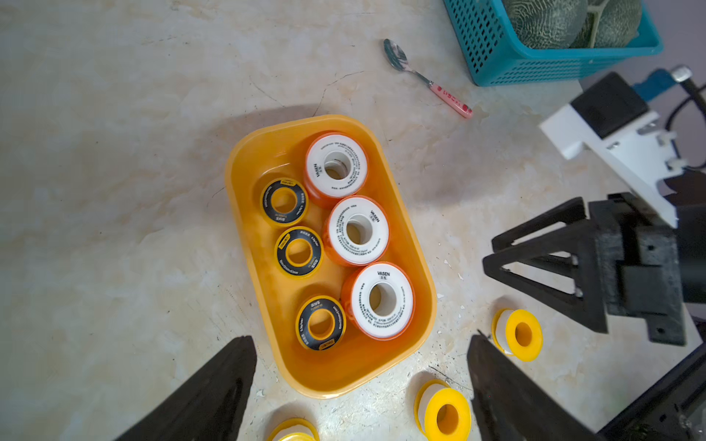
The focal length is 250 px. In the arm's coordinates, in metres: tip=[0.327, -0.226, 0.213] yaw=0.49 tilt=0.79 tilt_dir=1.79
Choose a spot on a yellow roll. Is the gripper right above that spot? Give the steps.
Yellow roll: at (518, 339)
Spot straight below the gripper: (312, 312)
Gap right in the image ≈ 0.274 m
Gap up in the image ≈ -0.039 m
Image right, in the arm's axes = (cos(yaw), sin(yaw)) = (cos(0.49), sin(0.49)) = (0.882, 0.471)
Image up, in the arm's axes = (-sin(yaw), cos(yaw)) = (-0.471, 0.882)
Move = gap right * image right + gap up * image up = 0.274 * (0.882, 0.471) + (-0.039) * (-0.471, 0.882) = (0.260, 0.095) m
Goal = tip + move = (0.327, -0.226) + (0.260, 0.095) = (0.587, -0.131) m
Distance to move = sqrt(0.260^2 + 0.095^2) = 0.277 m
Lined up (within 0.02 m)? 0.277 >= 0.02, so no
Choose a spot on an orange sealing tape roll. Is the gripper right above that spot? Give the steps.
Orange sealing tape roll: at (393, 296)
Spot straight below the gripper: (312, 312)
Gap right in the image ≈ 0.081 m
Gap up in the image ≈ 0.014 m
Image right, in the arm's axes = (cos(yaw), sin(yaw)) = (cos(0.49), sin(0.49)) = (0.882, 0.471)
Image up, in the arm's axes = (-sin(yaw), cos(yaw)) = (-0.471, 0.882)
Move = gap right * image right + gap up * image up = 0.081 * (0.882, 0.471) + 0.014 * (-0.471, 0.882) = (0.065, 0.050) m
Goal = tip + move = (0.327, -0.226) + (0.065, 0.050) = (0.392, -0.176) m
Distance to move = sqrt(0.065^2 + 0.050^2) = 0.082 m
Lined up (within 0.02 m)? 0.082 >= 0.02, so no
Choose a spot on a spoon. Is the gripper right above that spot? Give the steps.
Spoon: at (393, 51)
Spot straight below the gripper: (312, 312)
Gap right in the image ≈ 0.108 m
Gap up in the image ≈ 0.348 m
Image right, in the arm's axes = (cos(yaw), sin(yaw)) = (cos(0.49), sin(0.49)) = (0.882, 0.471)
Image up, in the arm's axes = (-sin(yaw), cos(yaw)) = (-0.471, 0.882)
Move = gap right * image right + gap up * image up = 0.108 * (0.882, 0.471) + 0.348 * (-0.471, 0.882) = (-0.069, 0.358) m
Goal = tip + move = (0.327, -0.226) + (-0.069, 0.358) = (0.258, 0.132) m
Distance to move = sqrt((-0.069)^2 + 0.358^2) = 0.365 m
Lined up (within 0.02 m)? 0.365 >= 0.02, so no
